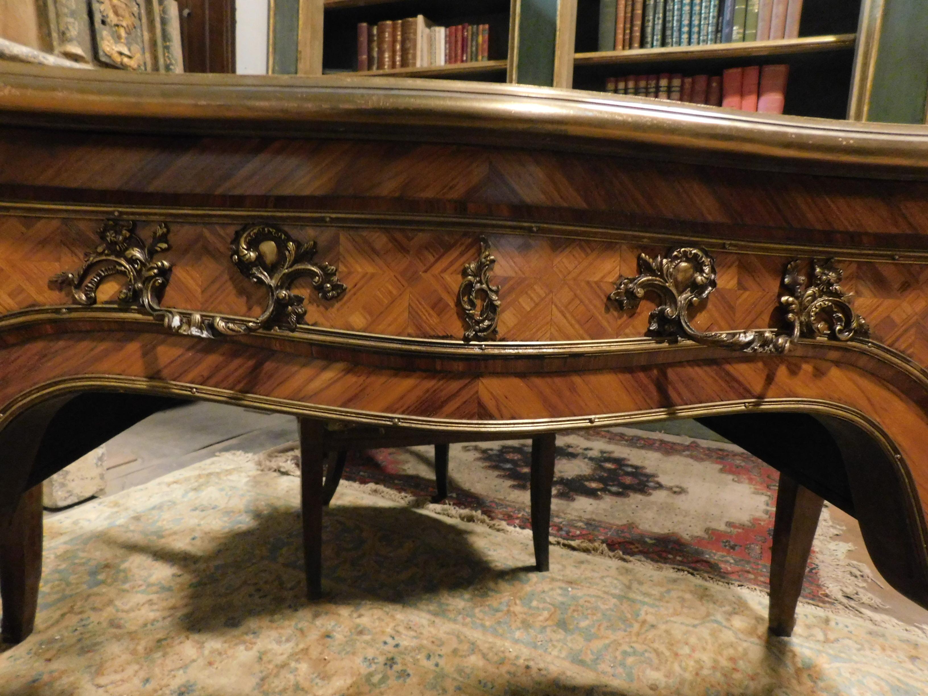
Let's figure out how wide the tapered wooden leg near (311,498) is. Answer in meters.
0.042

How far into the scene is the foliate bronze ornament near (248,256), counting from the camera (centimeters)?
58.4

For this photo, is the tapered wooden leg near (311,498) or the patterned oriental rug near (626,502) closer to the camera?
tapered wooden leg

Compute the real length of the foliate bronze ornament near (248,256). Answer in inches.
9.9

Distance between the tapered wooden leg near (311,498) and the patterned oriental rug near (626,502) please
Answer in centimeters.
88.9

